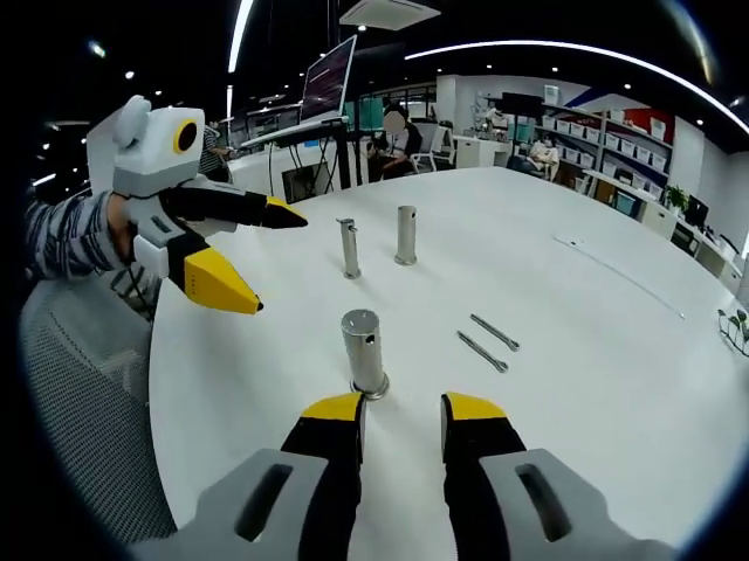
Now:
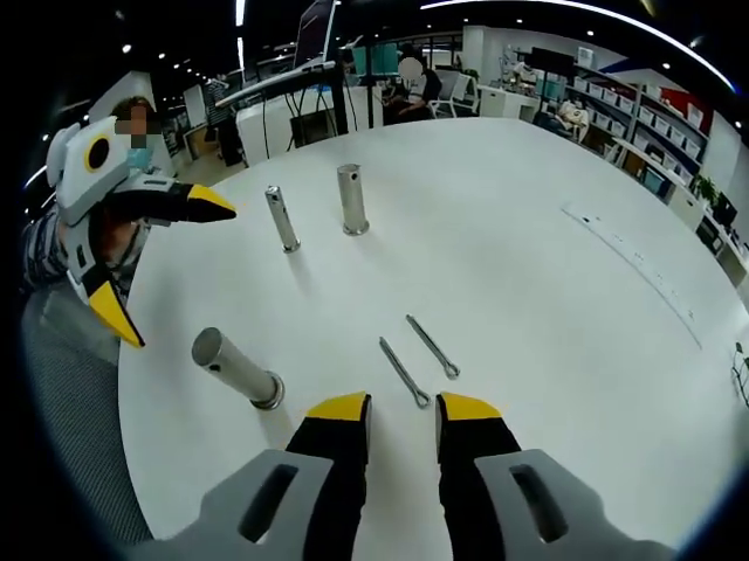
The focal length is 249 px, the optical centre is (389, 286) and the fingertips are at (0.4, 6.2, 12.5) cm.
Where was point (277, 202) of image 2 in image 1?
[350, 232]
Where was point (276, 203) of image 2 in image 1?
[349, 233]
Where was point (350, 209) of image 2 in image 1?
[405, 243]
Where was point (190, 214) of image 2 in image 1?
[263, 220]
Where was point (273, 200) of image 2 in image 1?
[347, 229]
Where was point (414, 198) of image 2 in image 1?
[441, 237]
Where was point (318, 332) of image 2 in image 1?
[404, 334]
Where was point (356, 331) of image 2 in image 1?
[435, 330]
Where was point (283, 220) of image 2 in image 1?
[352, 249]
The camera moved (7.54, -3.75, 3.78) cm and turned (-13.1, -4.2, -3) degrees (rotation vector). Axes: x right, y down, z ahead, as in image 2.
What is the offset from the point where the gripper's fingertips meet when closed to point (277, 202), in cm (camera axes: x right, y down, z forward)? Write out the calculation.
Match in image 1: (350, 232)
Lens distortion: too large to triangulate
Depth by eye ~ 17.8 cm
Right of the camera ~ -9.0 cm
Down from the camera ~ -6.7 cm
Offset = (right, down, depth) - fingertips = (-9.0, -6.7, 17.8) - (0.4, 6.2, 12.5) = (-9.4, -12.9, 5.3) cm
Between the fingers? no
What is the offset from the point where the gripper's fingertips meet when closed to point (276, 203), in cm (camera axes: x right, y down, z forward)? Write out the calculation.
Match in image 1: (349, 233)
Lens distortion: too large to triangulate
Depth by eye ~ 17.9 cm
Right of the camera ~ -9.1 cm
Down from the camera ~ -6.7 cm
Offset = (right, down, depth) - fingertips = (-9.1, -6.7, 17.9) - (0.4, 6.2, 12.5) = (-9.5, -12.9, 5.4) cm
Between the fingers? no
